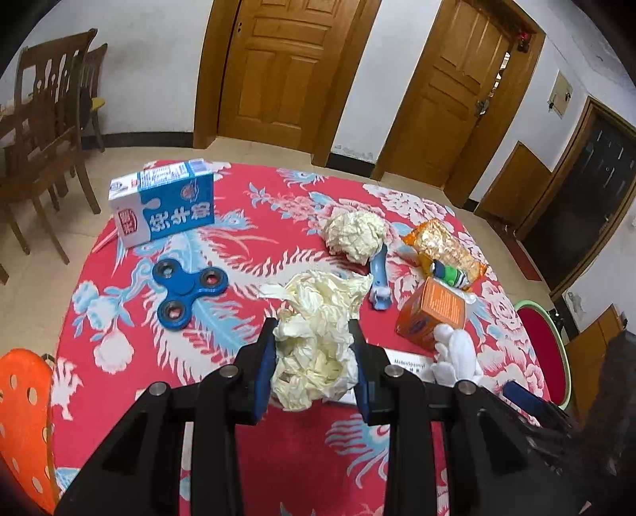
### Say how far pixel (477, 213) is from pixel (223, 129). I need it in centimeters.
243.0 cm.

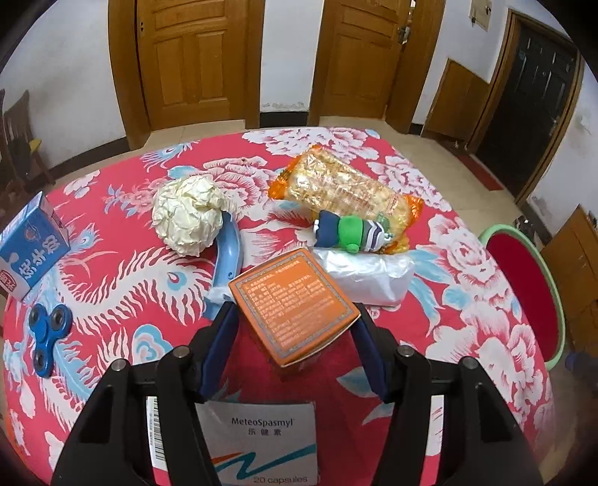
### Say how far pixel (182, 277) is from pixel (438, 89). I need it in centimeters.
232.7 cm.

